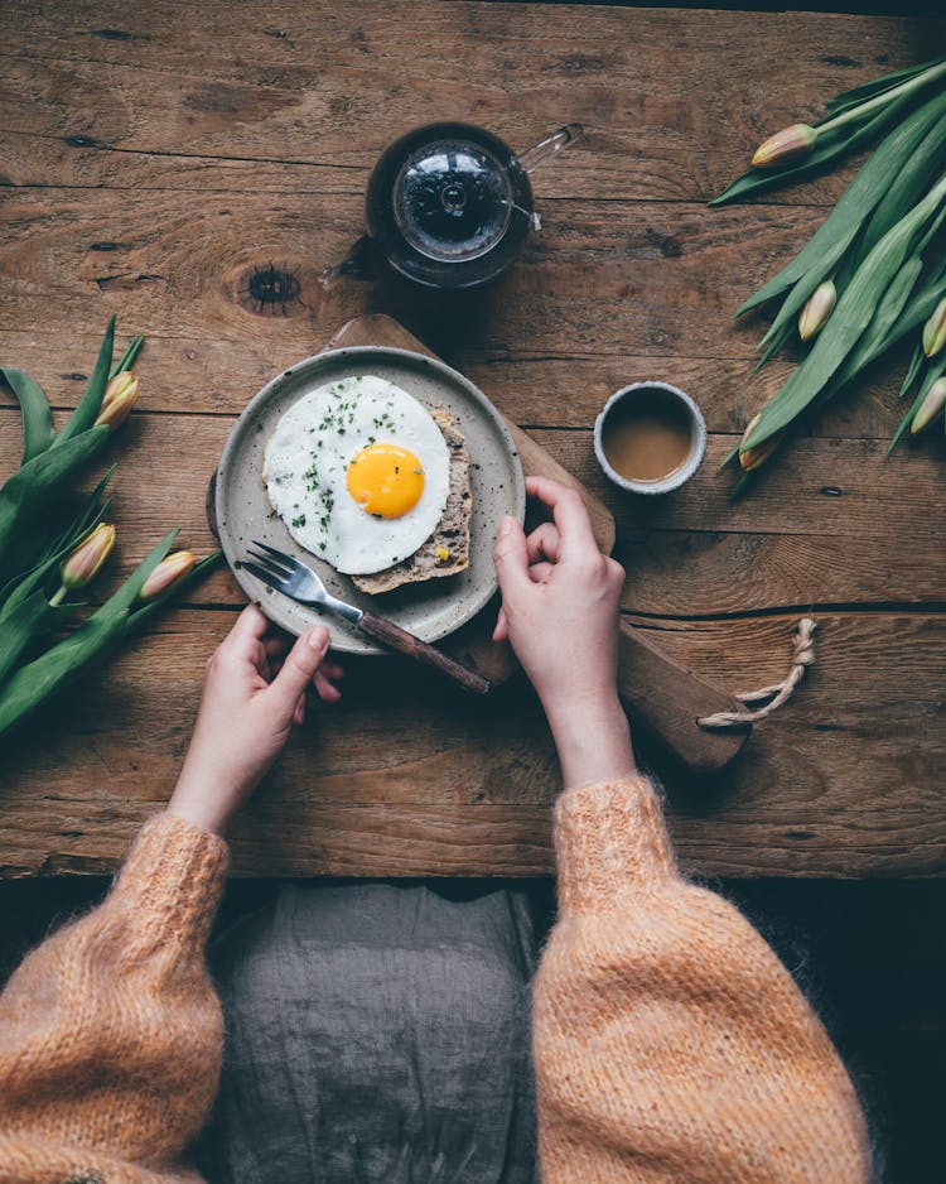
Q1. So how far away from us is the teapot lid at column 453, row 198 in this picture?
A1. 78.4 cm

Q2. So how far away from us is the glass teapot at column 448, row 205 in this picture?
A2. 78.4 cm

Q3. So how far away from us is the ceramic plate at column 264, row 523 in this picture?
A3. 78.8 cm

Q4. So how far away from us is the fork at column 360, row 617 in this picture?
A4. 77.0 cm

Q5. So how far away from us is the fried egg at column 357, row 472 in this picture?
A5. 76.9 cm

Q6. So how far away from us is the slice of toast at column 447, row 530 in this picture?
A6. 77.9 cm

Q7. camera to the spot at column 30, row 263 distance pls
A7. 81.3 cm

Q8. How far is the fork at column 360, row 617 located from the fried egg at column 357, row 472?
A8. 9.6 cm

